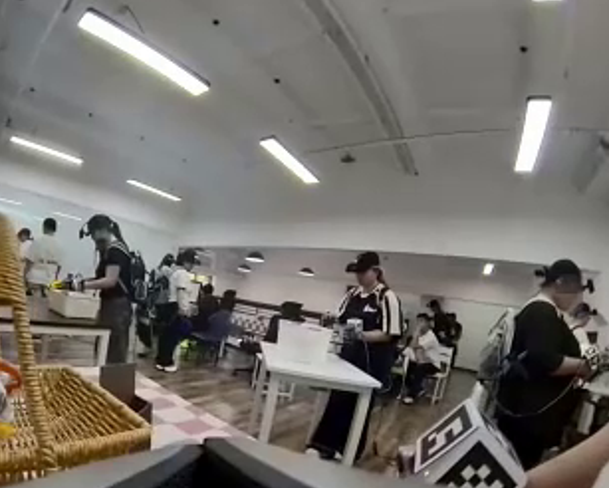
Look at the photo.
The z-distance from the camera to the surface at (191, 239) is 18 feet.
From where the picture was taken, the surface at (66, 229) is about 13 feet away.
Going straight from the surface at (191, 239) to the surface at (278, 371) covers 15 feet.
From the viewpoint of this photo, the surface at (322, 46) is 9 feet away.
The surface at (0, 62) lies at roughly 8 feet from the camera.
